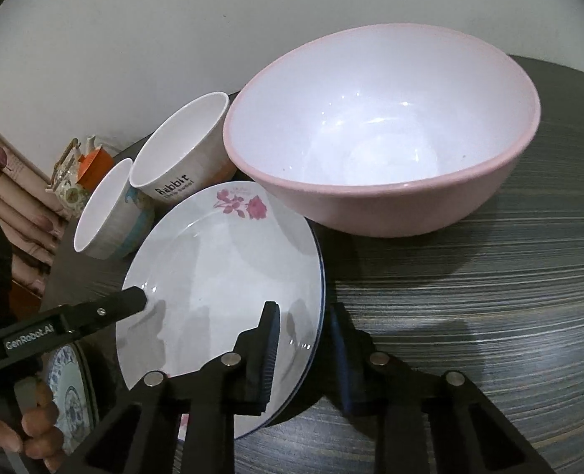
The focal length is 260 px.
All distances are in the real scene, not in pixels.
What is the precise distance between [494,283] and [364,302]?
7.4cm

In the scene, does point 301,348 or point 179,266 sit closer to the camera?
point 301,348

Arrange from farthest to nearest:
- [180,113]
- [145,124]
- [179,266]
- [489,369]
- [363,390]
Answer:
[145,124], [180,113], [179,266], [489,369], [363,390]

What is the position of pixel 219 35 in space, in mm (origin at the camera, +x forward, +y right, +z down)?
(254, -99, -266)

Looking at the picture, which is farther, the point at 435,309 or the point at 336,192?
the point at 435,309

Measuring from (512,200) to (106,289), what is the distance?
0.387 meters

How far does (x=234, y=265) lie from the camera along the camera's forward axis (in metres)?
0.164

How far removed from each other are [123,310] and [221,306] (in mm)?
70

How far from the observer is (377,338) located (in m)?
0.118

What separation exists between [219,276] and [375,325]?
0.336 feet

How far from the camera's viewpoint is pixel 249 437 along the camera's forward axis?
4.49 inches

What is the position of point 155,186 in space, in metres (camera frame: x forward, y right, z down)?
(0.179, -0.107, -0.040)

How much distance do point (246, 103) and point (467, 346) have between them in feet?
0.574

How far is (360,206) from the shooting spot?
0.233ft

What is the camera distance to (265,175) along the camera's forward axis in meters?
0.081

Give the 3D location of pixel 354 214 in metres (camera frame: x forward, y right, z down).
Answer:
(0.078, 0.019, -0.007)

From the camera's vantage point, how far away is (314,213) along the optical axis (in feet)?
0.299

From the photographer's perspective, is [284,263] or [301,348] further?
[284,263]

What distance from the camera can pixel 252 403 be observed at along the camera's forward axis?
0.198ft

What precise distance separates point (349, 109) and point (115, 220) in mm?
214

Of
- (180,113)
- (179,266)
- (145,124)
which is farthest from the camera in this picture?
(145,124)

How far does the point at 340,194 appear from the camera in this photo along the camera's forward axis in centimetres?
6.6

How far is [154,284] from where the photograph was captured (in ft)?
0.600
